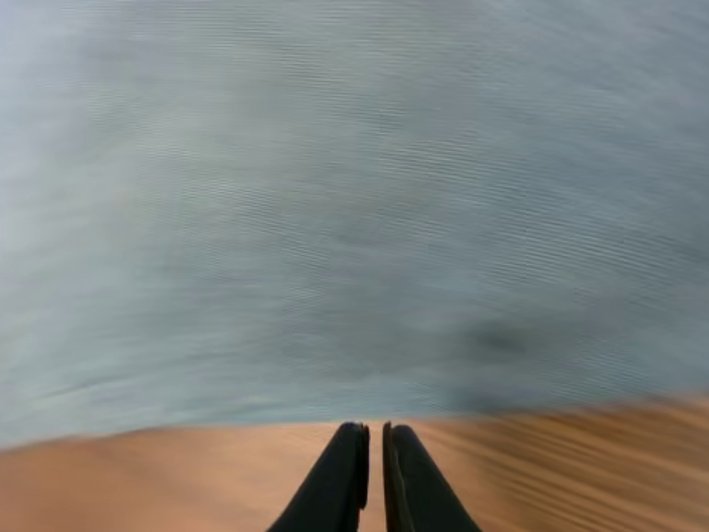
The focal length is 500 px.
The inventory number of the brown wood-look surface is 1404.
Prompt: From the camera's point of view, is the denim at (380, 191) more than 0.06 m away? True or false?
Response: True

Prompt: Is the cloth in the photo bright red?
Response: No, it isn't

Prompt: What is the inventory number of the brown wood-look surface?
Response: 1404

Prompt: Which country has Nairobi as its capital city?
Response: Kenya

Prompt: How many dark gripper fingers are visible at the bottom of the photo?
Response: There are two gripper fingers.

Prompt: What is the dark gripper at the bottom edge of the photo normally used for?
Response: Grasping and holding objects

